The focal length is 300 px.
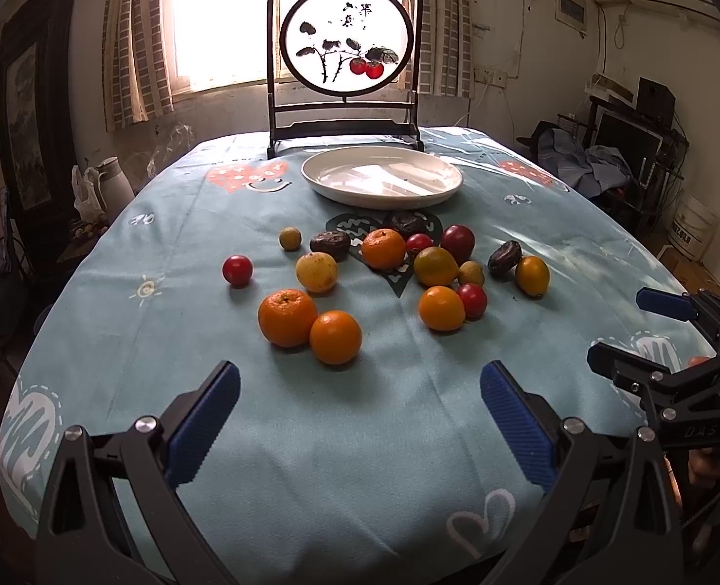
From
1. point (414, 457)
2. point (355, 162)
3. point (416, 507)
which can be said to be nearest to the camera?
point (416, 507)

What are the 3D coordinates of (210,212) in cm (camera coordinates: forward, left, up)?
(38.0, 21.4, 11.2)

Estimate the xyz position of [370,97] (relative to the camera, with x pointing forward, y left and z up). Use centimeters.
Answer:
(111.8, -4.7, 85.9)

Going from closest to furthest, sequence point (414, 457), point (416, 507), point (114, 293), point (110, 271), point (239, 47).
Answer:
point (416, 507) → point (414, 457) → point (114, 293) → point (110, 271) → point (239, 47)

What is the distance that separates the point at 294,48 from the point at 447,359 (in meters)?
0.708

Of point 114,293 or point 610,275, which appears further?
point 610,275

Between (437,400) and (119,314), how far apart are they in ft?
1.010

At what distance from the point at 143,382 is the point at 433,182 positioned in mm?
489

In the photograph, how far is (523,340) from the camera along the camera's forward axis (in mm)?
230

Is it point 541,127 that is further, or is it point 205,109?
point 541,127

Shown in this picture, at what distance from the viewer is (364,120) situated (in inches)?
25.26

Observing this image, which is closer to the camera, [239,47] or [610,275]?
[610,275]

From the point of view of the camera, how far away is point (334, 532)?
12.1 cm

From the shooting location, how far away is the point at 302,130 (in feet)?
2.037

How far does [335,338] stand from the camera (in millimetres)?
202

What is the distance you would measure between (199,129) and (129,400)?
1301mm

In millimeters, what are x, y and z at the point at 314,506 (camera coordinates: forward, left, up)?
(134, 25, -119)

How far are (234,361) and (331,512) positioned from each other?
0.440 ft

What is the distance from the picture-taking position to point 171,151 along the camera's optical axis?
3.156 feet

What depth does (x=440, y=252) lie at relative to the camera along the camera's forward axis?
0.894ft

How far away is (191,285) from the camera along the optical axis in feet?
0.899

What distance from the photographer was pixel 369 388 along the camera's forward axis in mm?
202

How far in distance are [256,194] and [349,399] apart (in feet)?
1.183
